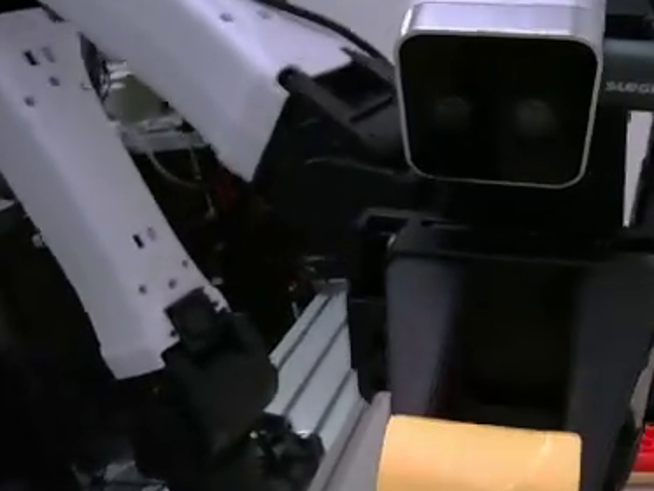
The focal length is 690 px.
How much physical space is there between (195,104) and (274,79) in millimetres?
44

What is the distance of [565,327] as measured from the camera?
0.498ft

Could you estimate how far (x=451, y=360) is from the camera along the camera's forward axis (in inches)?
5.97

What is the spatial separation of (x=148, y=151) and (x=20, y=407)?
2.452ft

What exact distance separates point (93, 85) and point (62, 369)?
1.42 m

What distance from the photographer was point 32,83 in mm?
378

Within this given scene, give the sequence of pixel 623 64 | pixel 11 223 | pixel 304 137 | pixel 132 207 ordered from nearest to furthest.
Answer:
pixel 623 64, pixel 304 137, pixel 132 207, pixel 11 223

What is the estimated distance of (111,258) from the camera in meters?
0.39

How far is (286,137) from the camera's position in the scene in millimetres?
279

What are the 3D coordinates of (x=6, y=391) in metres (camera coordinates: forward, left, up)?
(1.533, 0.677, -0.315)

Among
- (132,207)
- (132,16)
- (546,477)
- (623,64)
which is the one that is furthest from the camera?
(132,207)

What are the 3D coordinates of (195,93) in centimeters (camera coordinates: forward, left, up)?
(30.1, 5.3, 6.2)

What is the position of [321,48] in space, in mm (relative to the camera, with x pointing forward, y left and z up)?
(297, 1, 81)

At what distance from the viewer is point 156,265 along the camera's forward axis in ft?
1.34

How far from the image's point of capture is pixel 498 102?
0.14m

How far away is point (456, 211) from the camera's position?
0.19 m

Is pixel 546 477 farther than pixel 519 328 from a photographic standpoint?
No

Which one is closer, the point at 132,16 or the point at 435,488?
the point at 435,488

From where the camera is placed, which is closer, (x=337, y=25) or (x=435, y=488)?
(x=435, y=488)

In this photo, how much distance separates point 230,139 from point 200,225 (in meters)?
1.75

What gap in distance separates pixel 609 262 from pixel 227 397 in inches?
11.83

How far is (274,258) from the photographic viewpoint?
1.98 meters

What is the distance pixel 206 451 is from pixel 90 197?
15.8 cm
